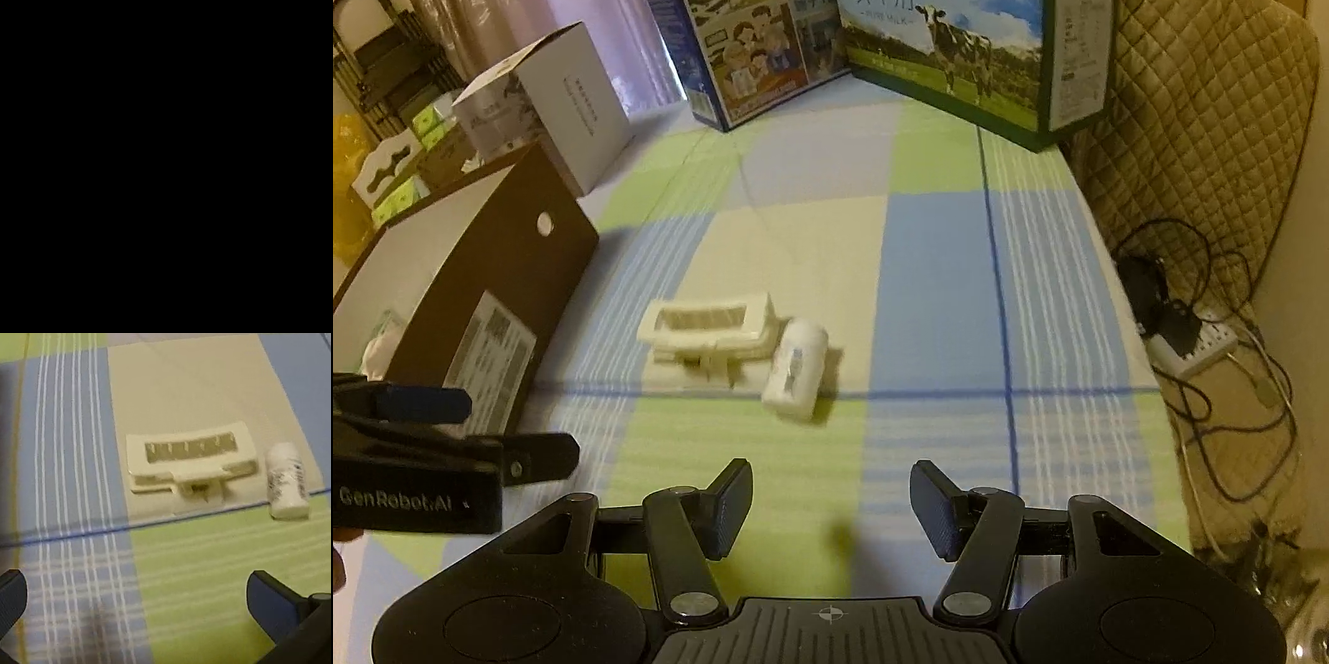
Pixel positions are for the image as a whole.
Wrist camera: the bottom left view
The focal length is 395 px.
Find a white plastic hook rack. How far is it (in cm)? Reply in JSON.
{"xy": [189, 462], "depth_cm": 25.0}
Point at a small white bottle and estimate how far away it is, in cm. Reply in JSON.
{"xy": [286, 480], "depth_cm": 24.4}
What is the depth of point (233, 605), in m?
0.23
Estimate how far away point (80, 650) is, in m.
0.21
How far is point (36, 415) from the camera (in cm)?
30.2
